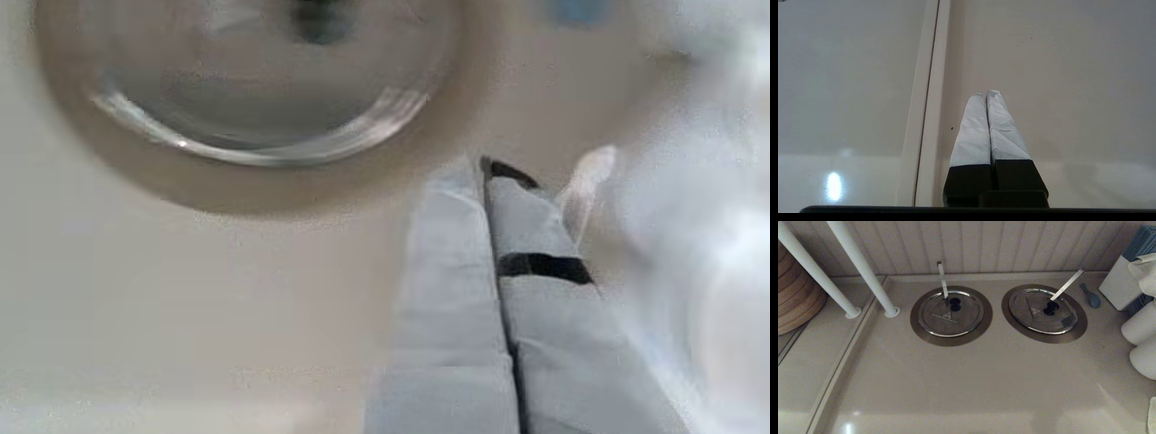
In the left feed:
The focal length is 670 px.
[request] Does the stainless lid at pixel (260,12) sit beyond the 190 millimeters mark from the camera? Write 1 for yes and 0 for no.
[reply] 1
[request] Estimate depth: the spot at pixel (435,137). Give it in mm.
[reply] Estimated at 450 millimeters.
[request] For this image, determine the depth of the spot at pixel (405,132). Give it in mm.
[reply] The camera is 449 millimeters from the spot at pixel (405,132).
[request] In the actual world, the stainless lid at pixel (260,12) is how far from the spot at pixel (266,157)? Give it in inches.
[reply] That's roughly 4.2 inches.
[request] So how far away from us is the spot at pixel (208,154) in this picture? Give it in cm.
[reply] The depth is 43.2 centimeters.
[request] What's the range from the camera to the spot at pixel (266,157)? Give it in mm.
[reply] Estimated at 434 millimeters.
